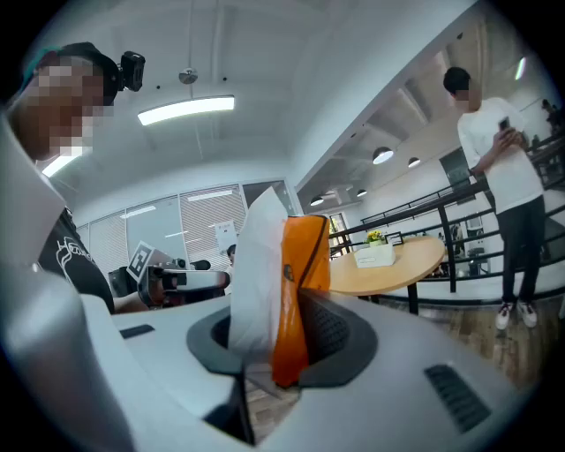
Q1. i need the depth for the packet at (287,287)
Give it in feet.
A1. 0.3 feet

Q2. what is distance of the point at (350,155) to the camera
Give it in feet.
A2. 13.0 feet

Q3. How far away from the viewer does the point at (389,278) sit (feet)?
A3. 1.6 feet

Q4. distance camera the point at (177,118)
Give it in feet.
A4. 4.9 feet

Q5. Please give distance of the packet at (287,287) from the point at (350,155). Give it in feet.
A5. 16.8 feet

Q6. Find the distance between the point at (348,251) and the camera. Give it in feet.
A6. 5.9 feet

